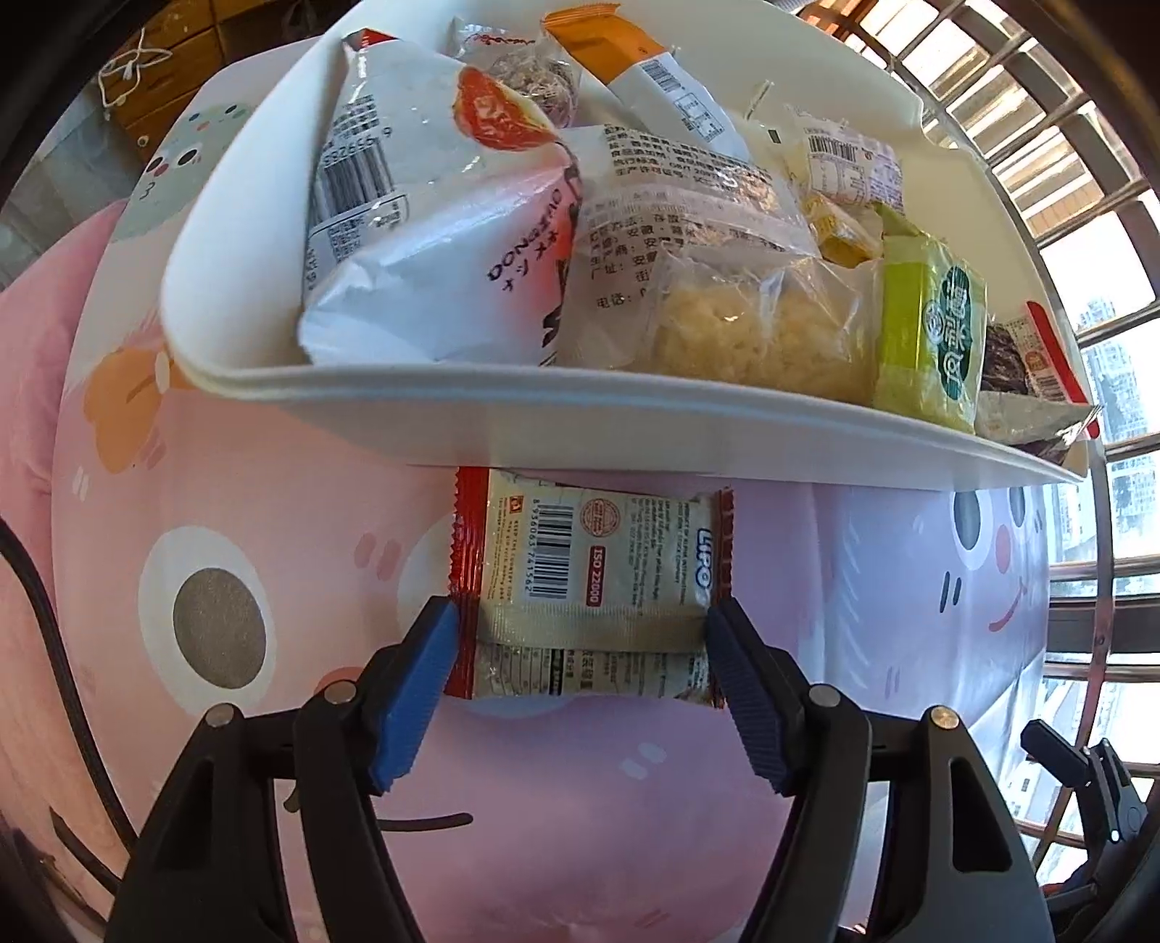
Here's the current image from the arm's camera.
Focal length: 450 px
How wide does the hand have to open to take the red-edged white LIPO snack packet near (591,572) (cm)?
Close to 7.5 cm.

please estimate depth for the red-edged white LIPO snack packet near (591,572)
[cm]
It's roughly 11.8 cm from the lens.

